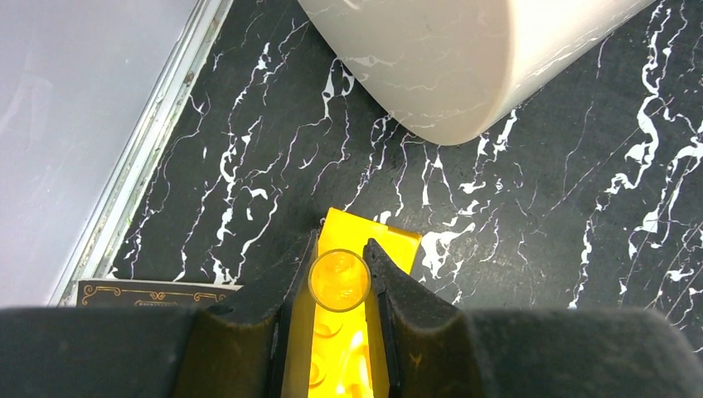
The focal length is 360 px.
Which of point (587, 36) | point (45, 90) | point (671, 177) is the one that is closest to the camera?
point (587, 36)

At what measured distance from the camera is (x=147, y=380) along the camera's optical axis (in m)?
0.030

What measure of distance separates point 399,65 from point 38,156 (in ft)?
0.912

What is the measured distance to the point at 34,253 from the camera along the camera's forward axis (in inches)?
12.11

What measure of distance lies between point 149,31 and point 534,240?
390mm

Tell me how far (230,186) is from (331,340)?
0.595 ft

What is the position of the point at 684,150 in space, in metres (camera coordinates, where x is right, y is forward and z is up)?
(0.297, 0.310, 0.046)

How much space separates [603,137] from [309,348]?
0.326m

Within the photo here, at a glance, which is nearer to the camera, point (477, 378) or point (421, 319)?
point (477, 378)

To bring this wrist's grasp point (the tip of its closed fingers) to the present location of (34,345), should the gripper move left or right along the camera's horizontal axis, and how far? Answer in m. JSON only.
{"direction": "left", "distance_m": 0.025}

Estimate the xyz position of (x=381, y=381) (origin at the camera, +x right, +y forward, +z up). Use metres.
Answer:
(0.008, 0.082, -0.041)

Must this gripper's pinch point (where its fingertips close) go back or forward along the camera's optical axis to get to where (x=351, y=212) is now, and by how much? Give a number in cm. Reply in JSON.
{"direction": "forward", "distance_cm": 16.3}

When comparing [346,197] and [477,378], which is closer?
[477,378]

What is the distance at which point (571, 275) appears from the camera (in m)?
0.303

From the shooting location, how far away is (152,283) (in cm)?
30.5

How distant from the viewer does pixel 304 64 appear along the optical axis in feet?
1.066

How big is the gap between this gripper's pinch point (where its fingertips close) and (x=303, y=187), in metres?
0.173

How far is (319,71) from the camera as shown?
0.324 metres

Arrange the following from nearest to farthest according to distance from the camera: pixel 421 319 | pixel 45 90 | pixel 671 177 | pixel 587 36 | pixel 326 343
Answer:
pixel 421 319
pixel 587 36
pixel 326 343
pixel 45 90
pixel 671 177

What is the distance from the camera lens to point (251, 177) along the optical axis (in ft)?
1.042

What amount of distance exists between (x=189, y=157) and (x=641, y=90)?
1.339ft

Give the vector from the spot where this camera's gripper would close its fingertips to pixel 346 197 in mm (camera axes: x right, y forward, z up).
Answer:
(3, 165, 22)

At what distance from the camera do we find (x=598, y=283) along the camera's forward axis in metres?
0.302

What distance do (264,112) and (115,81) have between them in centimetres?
13.2

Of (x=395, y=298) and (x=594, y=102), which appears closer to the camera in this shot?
(x=395, y=298)

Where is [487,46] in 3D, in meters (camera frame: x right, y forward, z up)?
(0.051, 0.129, 0.057)

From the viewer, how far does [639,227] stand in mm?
305
